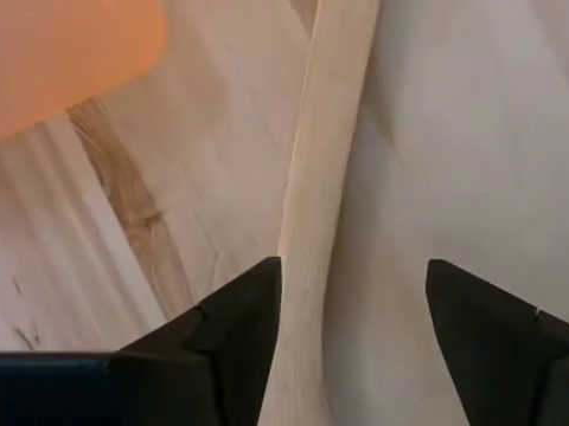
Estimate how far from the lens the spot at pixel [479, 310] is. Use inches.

around 2.8in

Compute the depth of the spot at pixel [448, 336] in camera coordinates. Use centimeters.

around 8.7cm

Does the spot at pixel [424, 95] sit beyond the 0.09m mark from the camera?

yes

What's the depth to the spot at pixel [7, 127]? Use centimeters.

around 15.7cm

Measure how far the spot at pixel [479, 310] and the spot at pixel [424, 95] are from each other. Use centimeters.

around 10.0cm

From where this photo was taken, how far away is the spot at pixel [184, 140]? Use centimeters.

around 15.1cm

